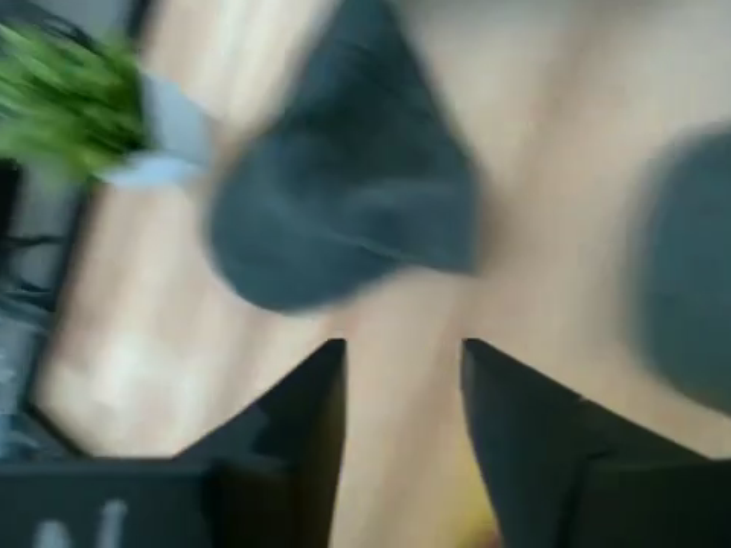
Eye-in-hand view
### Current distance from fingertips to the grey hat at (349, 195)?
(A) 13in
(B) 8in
B

